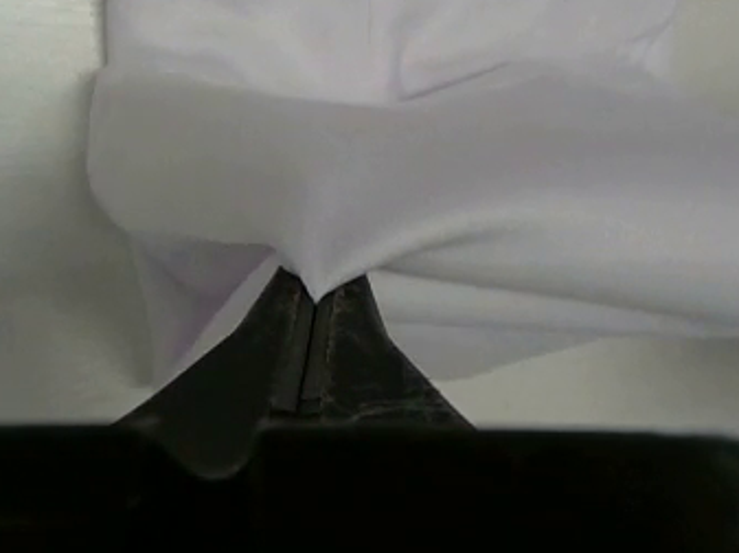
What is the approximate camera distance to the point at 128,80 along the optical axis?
0.262m

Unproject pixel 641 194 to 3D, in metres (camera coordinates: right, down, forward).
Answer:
(0.060, -0.018, 0.192)

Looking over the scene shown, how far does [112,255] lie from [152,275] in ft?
0.054

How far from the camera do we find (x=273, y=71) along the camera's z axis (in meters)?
0.283

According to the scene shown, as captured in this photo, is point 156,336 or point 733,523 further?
point 156,336

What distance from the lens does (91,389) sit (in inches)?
11.55

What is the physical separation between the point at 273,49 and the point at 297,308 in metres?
0.183

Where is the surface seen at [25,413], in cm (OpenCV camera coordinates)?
(-11.3, 4.5, 28.6)

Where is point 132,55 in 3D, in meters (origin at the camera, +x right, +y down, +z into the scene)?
(-0.074, -0.069, 0.263)

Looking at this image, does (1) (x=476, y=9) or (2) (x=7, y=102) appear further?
(1) (x=476, y=9)

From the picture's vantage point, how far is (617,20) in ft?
1.118

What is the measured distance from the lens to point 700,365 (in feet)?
1.376

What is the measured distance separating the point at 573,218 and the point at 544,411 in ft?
0.712

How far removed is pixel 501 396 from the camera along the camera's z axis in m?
0.370

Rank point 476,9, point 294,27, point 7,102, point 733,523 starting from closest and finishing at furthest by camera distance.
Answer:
point 733,523 < point 7,102 < point 294,27 < point 476,9

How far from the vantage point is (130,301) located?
291 millimetres

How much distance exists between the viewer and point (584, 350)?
385 mm

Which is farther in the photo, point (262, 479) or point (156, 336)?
point (156, 336)

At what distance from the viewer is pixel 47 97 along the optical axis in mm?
262

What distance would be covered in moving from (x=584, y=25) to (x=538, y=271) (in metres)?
0.190

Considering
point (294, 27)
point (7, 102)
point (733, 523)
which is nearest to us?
point (733, 523)

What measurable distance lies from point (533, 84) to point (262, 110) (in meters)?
0.115

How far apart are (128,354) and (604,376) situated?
0.695ft
